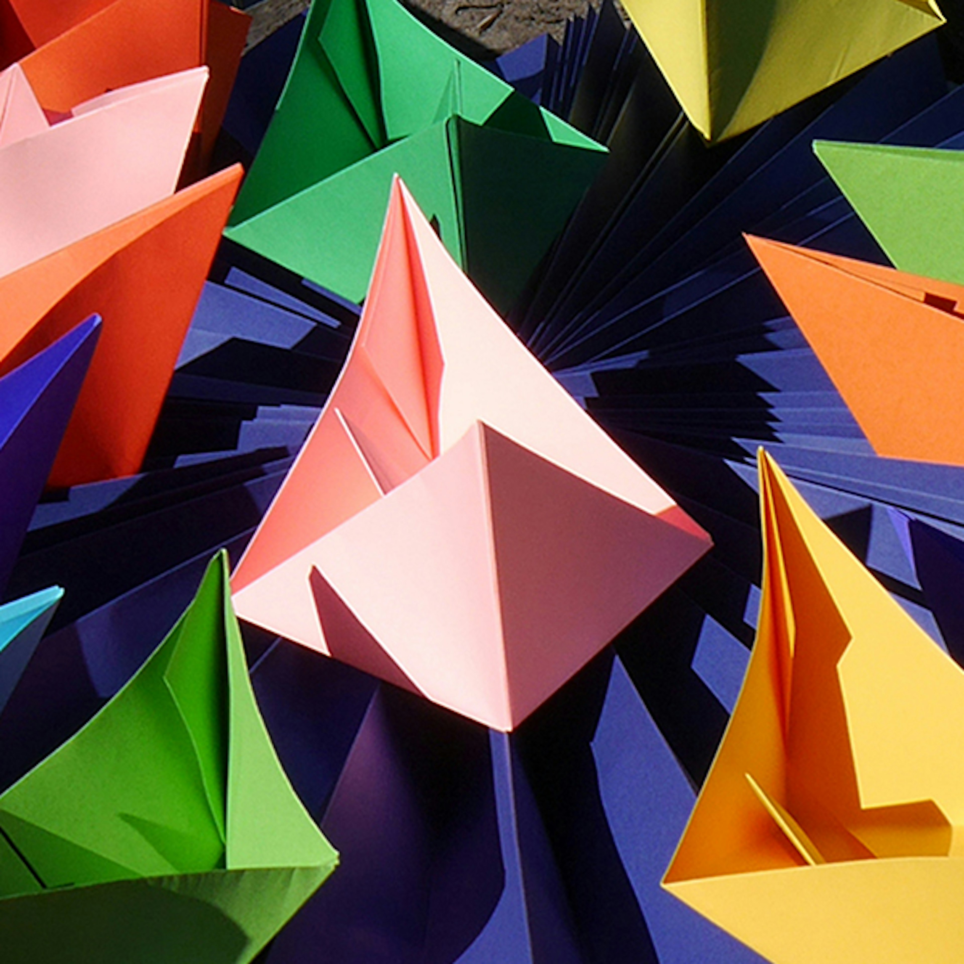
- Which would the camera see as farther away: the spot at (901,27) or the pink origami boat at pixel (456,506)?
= spot at (901,27)
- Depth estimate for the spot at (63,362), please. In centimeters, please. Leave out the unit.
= 57.2
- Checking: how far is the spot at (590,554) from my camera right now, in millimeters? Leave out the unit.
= 546
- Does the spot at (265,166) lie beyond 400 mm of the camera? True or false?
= true
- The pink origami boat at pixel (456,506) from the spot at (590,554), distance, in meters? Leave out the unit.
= 0.047
